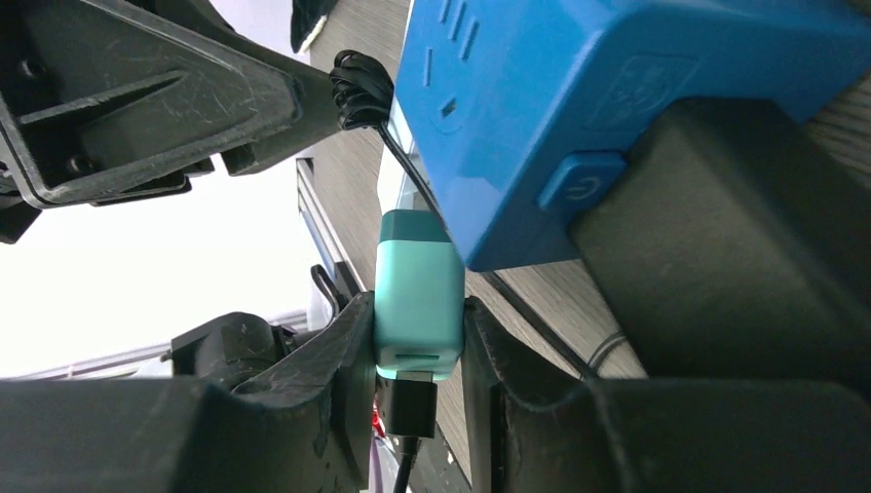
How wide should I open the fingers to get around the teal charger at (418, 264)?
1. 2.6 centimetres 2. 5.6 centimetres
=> 1. 2.6 centimetres
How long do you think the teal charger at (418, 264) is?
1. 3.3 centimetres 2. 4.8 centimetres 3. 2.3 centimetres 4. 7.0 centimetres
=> 2. 4.8 centimetres
